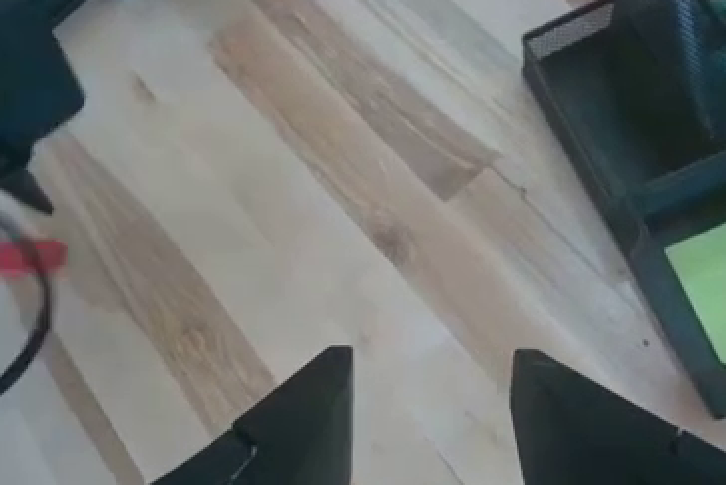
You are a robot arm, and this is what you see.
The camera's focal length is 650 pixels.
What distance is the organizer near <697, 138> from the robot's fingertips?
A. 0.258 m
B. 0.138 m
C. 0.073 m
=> A.
